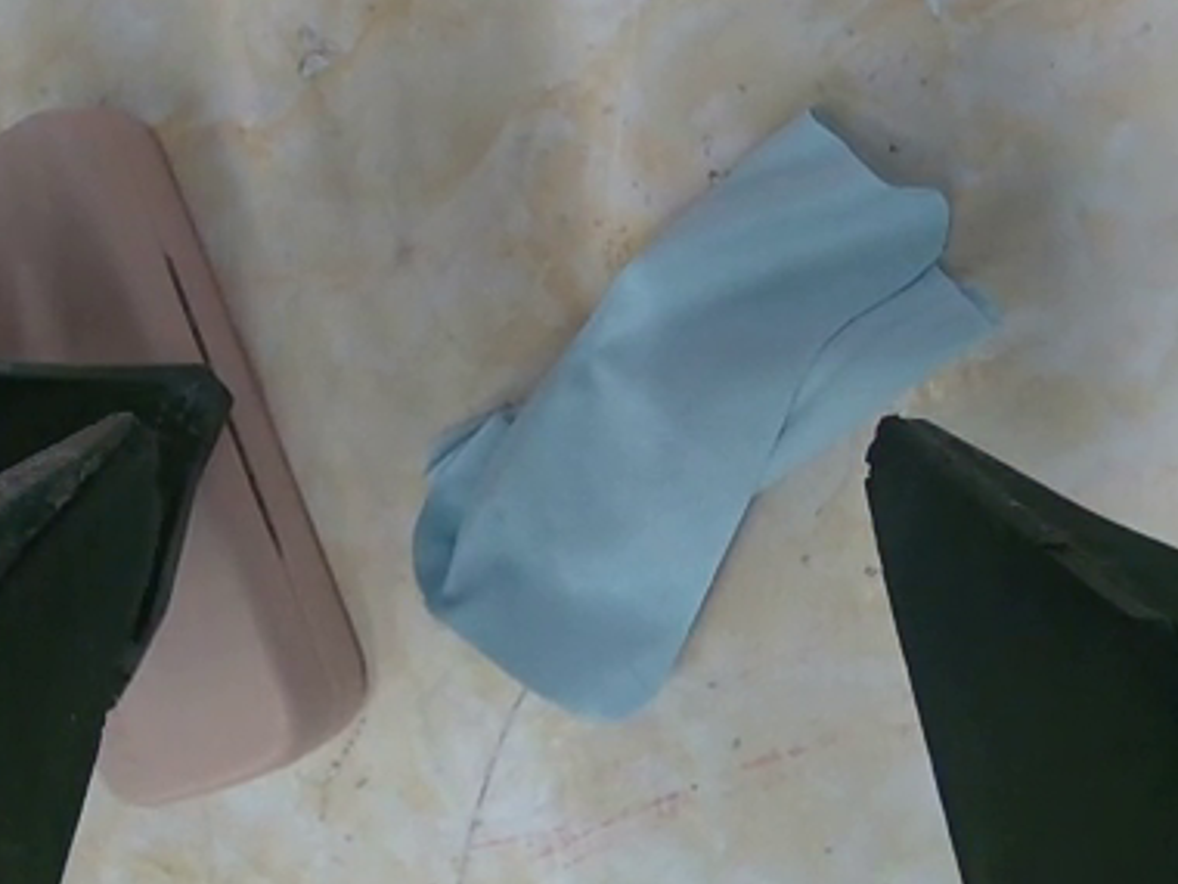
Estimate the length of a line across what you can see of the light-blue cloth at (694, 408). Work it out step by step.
True size ≈ 12.1 cm
Endpoints: (477, 647), (895, 189)
Size in pixels = √((895 − 477)² + (647 − 189)²) = 620 px
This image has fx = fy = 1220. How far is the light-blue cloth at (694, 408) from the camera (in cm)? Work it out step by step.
Distance = focal length × true size / size in pixels = 1220 × 12.1 / 620 = 23.8 cm
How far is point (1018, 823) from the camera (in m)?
0.106
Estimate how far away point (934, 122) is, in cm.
22.1
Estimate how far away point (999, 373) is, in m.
0.219
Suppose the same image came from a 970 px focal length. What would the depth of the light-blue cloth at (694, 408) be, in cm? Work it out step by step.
Distance = focal length × true size / size in pixels = 970 × 12.1 / 620 = 18.9 cm
